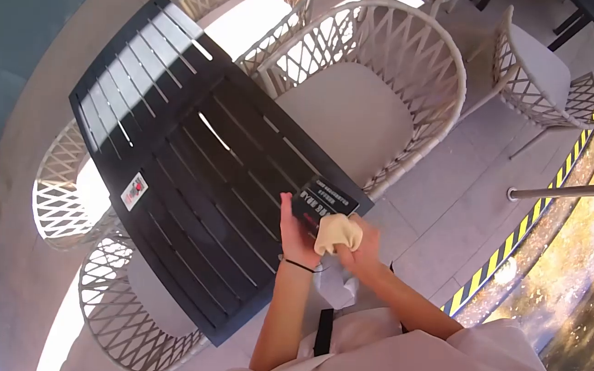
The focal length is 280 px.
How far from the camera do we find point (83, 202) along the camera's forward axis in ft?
3.831

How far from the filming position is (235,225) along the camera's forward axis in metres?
0.770

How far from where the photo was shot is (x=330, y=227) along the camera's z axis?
423 millimetres

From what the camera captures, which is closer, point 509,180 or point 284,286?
point 284,286

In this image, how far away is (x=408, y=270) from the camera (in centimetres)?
137.2

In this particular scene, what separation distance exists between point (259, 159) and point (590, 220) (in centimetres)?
237.4

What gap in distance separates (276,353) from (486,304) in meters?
1.606

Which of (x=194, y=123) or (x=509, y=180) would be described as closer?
(x=194, y=123)

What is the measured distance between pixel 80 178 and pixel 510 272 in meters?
2.636

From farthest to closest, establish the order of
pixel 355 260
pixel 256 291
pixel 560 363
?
1. pixel 560 363
2. pixel 256 291
3. pixel 355 260

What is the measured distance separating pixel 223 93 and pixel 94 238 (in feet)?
2.654

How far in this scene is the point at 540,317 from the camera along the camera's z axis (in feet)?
4.013

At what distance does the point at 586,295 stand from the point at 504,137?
11.313 feet

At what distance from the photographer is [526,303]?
1.288m

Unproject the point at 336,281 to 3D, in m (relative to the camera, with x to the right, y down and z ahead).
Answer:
(0.184, 0.461, 1.290)

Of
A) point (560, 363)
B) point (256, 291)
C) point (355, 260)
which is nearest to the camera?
point (355, 260)

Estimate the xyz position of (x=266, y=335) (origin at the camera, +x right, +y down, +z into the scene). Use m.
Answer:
(-0.056, 0.247, 0.418)

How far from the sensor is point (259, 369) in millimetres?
377

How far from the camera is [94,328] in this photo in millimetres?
875

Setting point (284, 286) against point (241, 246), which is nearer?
point (284, 286)

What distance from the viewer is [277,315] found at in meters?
0.433

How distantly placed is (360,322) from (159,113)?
2.872ft

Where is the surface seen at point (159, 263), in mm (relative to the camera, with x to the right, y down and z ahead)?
(-454, 243, 815)
